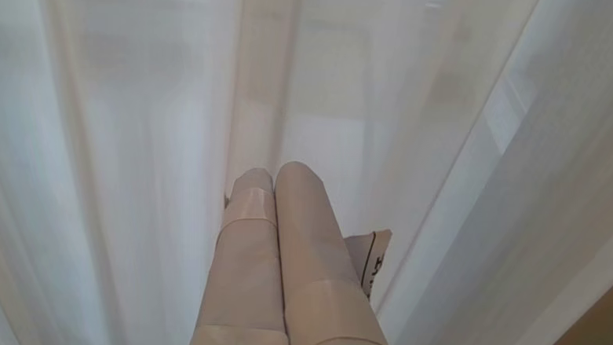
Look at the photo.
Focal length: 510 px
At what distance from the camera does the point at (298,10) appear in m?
0.520 m
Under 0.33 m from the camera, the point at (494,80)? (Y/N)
N
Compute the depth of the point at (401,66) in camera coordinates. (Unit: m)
0.567 m
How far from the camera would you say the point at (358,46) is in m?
0.552 m
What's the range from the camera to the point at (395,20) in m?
0.537 m
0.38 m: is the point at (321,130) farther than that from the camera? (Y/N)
Y
